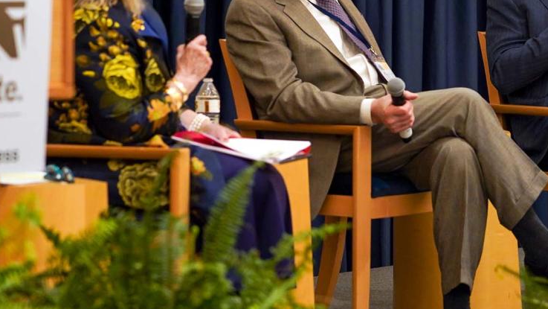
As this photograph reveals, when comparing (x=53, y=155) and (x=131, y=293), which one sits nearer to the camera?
(x=131, y=293)

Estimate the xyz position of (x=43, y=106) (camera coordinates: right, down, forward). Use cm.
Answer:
(-32, -7, 341)

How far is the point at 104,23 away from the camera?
514cm

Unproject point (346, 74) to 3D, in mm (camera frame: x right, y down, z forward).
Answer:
(203, -226, 6813)

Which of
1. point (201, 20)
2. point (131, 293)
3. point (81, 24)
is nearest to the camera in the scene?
point (131, 293)

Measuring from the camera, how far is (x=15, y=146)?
3.36m

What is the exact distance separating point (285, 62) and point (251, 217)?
4.62 feet

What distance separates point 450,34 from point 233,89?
2993 millimetres

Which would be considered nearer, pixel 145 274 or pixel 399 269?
pixel 145 274

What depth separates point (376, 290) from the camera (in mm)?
8434

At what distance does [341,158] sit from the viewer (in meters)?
6.61

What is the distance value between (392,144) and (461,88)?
0.27m

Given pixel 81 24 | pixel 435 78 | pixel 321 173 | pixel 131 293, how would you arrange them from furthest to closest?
pixel 435 78 → pixel 321 173 → pixel 81 24 → pixel 131 293

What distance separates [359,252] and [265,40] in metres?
0.65

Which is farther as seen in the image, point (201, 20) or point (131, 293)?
point (201, 20)

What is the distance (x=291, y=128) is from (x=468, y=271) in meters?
0.64

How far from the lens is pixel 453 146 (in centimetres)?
651

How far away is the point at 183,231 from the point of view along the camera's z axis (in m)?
3.10

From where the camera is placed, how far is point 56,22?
3.54 metres

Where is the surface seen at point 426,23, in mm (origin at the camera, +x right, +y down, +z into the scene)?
(606, -521, 9647)

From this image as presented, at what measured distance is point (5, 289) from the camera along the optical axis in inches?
118

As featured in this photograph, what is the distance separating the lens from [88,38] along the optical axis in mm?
5109

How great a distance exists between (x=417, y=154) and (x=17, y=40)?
345cm
